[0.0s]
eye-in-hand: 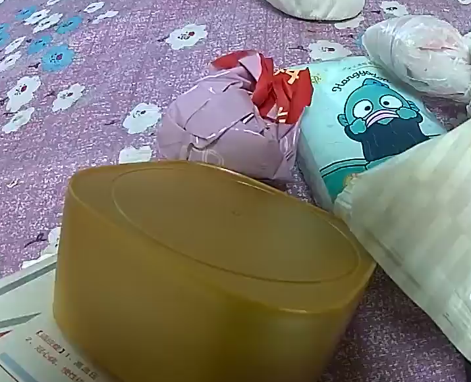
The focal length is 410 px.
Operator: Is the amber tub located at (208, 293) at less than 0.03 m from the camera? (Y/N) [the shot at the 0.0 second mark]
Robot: N.
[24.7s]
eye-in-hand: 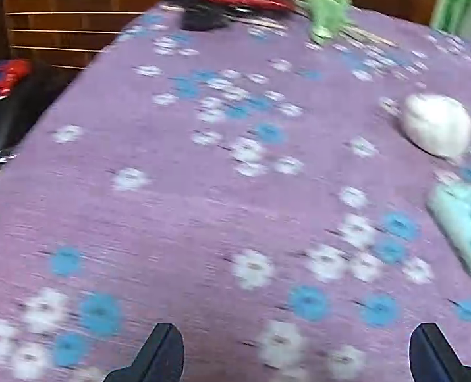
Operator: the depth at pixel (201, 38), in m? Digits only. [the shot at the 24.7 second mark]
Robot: 0.509
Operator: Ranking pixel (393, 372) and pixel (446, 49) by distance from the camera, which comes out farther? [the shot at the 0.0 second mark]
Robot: pixel (446, 49)
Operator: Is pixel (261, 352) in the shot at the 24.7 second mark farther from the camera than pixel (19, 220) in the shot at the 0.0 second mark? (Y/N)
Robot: Y.
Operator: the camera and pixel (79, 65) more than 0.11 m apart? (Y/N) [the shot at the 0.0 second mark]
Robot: Y.
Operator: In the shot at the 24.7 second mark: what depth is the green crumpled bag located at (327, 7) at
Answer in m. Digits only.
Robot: 0.565
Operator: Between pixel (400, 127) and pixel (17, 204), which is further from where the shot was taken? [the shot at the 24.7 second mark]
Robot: pixel (400, 127)
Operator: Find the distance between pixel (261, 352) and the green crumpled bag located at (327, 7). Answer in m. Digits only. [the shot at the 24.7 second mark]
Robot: 0.537
